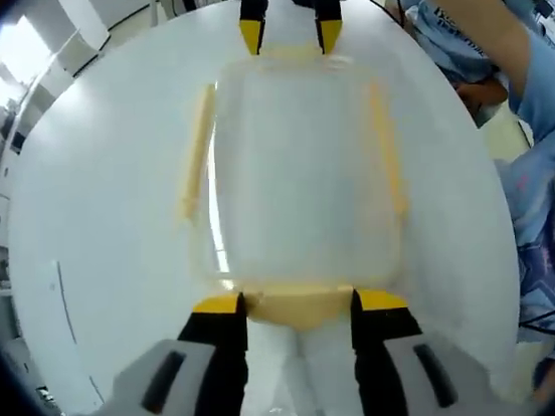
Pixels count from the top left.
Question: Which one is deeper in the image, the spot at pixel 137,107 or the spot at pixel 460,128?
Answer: The spot at pixel 137,107

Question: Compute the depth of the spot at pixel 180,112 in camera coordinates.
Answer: ~18.7 cm

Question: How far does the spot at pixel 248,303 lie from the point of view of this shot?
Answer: ~11.2 cm

